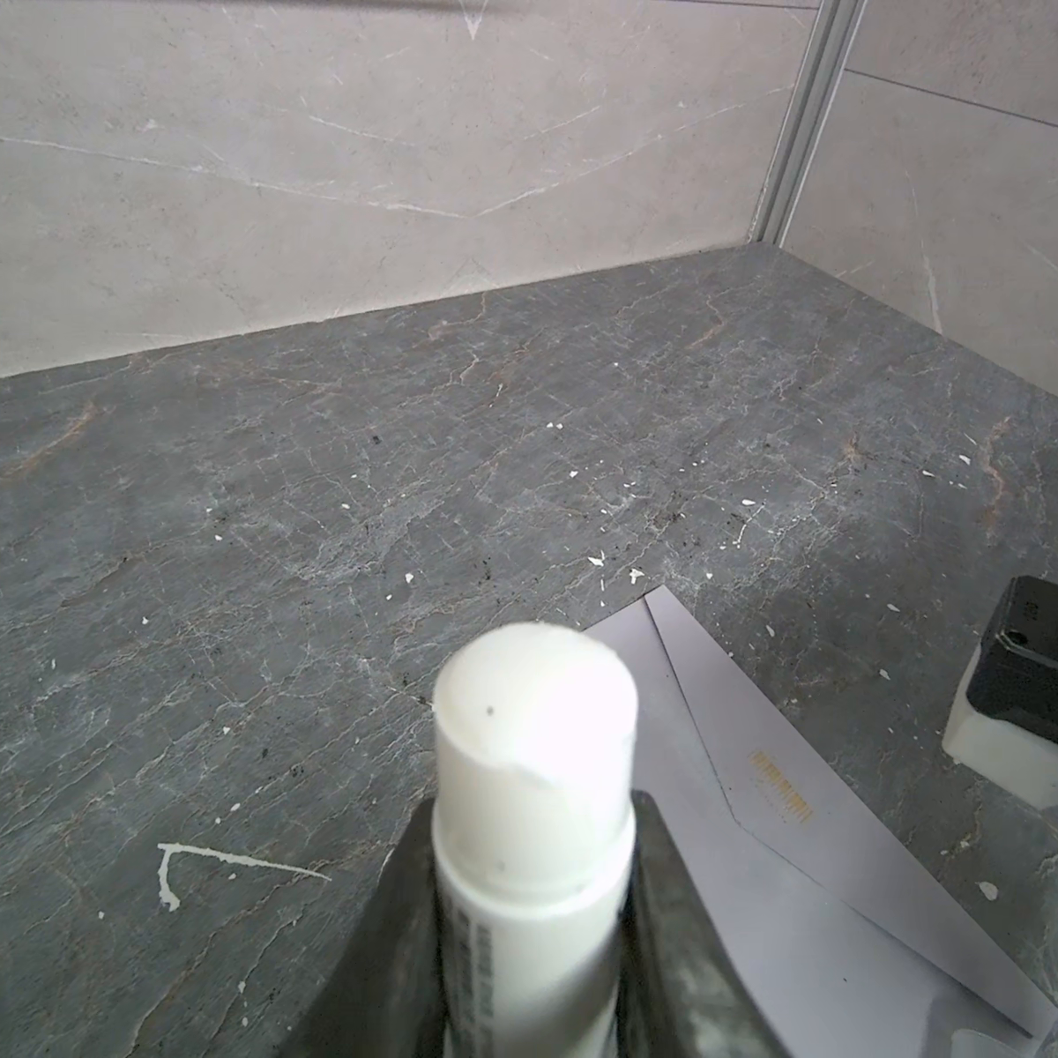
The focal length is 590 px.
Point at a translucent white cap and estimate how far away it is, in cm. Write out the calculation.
Pixel: (533, 699)
Edges: (437, 762), (631, 762)
Size in pixels = 631 - 437 = 194 px
True size ≈ 2.0 cm
Distance = focal length * true size / size in pixels = 590 * 2.0 / 194 = 6.1 cm
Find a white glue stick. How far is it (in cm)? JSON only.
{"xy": [533, 824], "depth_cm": 5.9}
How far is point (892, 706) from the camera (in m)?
0.309
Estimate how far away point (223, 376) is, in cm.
45.5
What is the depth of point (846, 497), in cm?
42.6
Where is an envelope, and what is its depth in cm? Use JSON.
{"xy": [875, 972], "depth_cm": 22.5}
